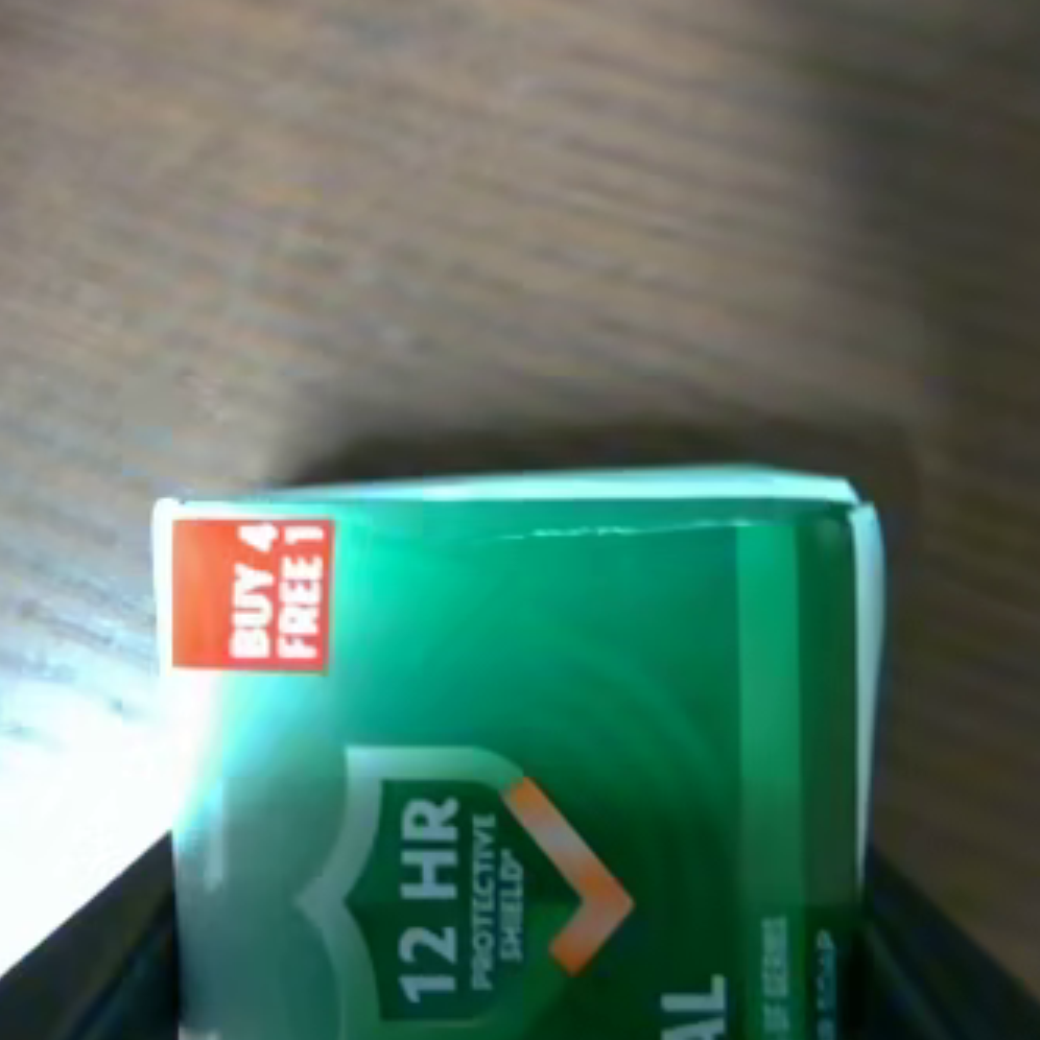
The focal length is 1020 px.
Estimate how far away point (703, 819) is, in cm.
7.0
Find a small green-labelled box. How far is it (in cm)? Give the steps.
Position in the image: (518, 678)
Endpoints: (192, 784), (866, 784)
Apparent span = 866 - 192 = 674 px
True span ≈ 4.7 cm
Depth = focal length · true span / apparent span = 1020 · 4.7 / 674 = 7.1 cm
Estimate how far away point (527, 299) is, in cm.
10.3
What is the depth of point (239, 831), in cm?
7.1
